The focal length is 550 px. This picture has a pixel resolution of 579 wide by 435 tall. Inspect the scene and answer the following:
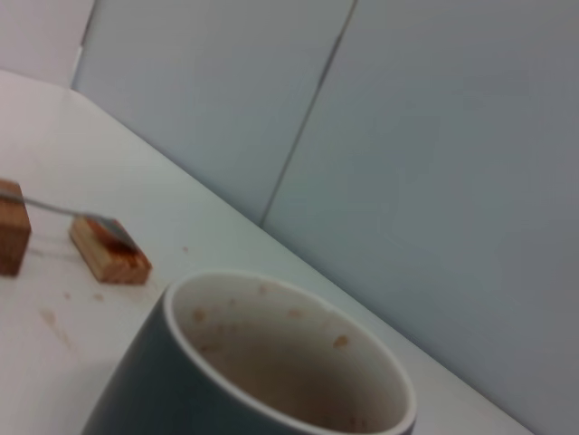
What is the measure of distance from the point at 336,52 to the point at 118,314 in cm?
34.4

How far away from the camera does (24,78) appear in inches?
28.52

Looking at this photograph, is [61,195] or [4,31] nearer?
[61,195]

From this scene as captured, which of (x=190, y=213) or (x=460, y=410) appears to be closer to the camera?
(x=460, y=410)

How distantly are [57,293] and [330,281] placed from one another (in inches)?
10.70

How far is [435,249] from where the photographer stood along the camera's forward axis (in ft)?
1.534

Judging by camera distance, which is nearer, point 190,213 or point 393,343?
point 393,343

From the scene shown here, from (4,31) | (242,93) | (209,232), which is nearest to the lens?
(209,232)

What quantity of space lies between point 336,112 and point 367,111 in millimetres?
35

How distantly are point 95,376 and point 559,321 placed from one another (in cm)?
32.7

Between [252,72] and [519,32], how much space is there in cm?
27.6

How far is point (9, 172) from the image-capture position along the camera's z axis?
420 millimetres

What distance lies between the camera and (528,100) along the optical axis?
0.429 metres

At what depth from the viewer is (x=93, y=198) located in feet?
1.464

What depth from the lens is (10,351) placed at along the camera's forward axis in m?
0.241

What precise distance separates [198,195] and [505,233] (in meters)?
0.309

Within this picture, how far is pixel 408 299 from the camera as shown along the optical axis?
48.0 centimetres

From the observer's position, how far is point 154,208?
48.5cm

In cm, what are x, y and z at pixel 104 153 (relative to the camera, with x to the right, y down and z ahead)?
(-19.9, -6.8, 57.3)

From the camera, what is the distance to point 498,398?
43.0 centimetres

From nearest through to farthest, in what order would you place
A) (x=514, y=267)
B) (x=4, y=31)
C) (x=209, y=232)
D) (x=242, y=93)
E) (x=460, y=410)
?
1. (x=460, y=410)
2. (x=514, y=267)
3. (x=209, y=232)
4. (x=242, y=93)
5. (x=4, y=31)

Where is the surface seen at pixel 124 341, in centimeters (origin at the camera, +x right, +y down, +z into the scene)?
(-8.8, 6.3, 28.4)

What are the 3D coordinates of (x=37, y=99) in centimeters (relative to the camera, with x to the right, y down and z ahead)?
(-30.7, -14.2, 65.9)
